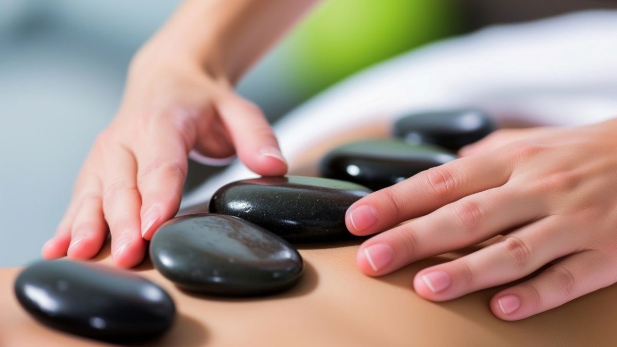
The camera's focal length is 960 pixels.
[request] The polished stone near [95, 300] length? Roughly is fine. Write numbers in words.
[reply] Seven centimetres.
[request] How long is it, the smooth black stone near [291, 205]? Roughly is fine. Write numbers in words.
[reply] Eight centimetres.
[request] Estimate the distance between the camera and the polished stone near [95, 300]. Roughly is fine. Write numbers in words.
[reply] Thirty-eight centimetres.
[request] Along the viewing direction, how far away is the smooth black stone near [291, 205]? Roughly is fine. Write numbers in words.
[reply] Forty-seven centimetres.
